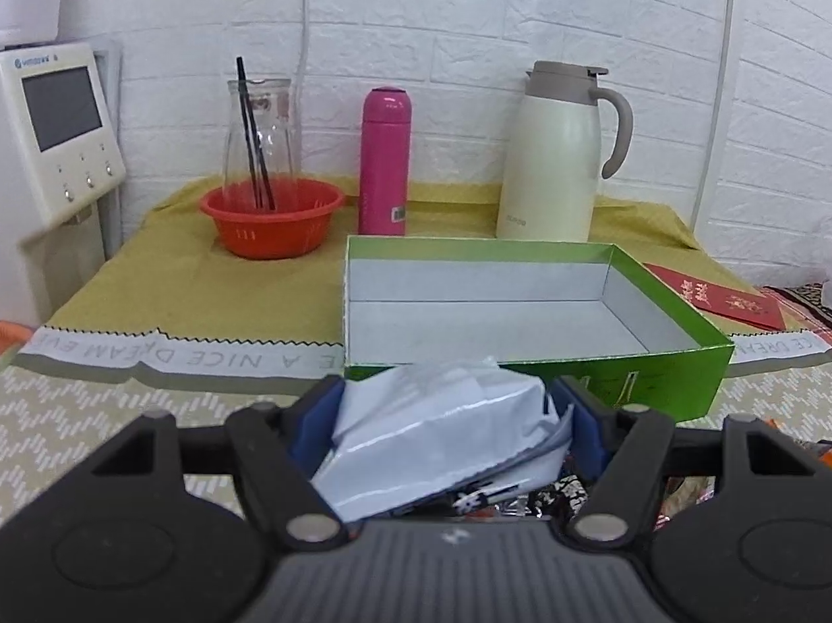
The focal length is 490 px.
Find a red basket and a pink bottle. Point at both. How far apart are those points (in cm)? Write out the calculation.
Red basket: pixel (296, 233), depth ≈ 52.9 cm
Pink bottle: pixel (387, 108), depth ≈ 57.1 cm
Offset in the image plane ≈ 18.1 cm
Depth offset = 57.1 - 52.9 = 4.2 cm
Straight-line distance = √(offset in the image plane² + depth offset²) = √(18.1² + 4.2²) = 18.6 cm
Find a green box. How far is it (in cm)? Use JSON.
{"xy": [548, 310], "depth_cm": 48.9}
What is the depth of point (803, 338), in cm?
47.4
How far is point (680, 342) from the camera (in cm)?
38.3
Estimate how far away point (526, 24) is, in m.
0.633
